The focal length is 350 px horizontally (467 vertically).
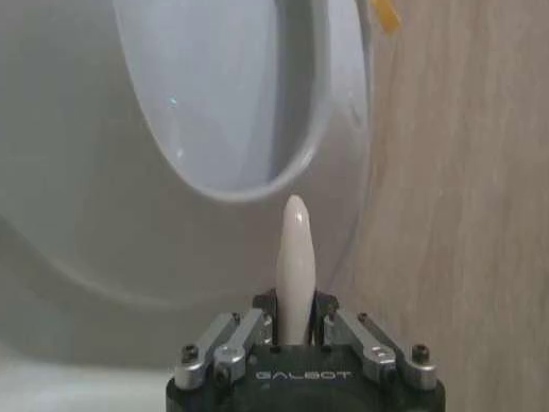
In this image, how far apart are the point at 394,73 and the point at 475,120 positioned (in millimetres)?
193

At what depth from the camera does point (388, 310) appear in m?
0.637

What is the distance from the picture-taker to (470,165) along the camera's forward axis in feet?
1.997

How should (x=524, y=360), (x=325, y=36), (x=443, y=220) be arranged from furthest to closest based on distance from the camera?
(x=443, y=220) > (x=524, y=360) > (x=325, y=36)

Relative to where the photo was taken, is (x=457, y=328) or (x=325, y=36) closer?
(x=325, y=36)

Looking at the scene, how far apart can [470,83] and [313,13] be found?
17.56 inches

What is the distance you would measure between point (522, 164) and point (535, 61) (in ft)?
0.479

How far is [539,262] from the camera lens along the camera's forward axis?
51.4cm

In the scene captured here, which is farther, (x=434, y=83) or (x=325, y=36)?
(x=434, y=83)

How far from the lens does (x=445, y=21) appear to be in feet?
2.318

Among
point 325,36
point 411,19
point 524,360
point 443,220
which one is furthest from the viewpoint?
point 411,19

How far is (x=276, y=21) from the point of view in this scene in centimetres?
34.9

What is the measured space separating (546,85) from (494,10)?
160 millimetres

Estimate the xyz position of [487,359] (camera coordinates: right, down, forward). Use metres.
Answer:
(0.328, 0.178, 0.527)

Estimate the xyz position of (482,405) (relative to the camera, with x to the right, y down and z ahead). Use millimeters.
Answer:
(314, 226, 517)

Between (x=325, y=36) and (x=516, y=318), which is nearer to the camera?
(x=325, y=36)

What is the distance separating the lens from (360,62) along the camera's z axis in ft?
1.241

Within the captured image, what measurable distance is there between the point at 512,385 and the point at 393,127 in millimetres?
402

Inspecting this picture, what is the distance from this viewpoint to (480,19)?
2.176 feet

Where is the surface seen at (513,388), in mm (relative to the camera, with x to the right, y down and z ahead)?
(349, 200, 499)

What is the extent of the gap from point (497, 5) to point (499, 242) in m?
0.354

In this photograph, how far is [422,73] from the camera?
0.710 meters

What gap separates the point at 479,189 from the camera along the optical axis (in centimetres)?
59.1
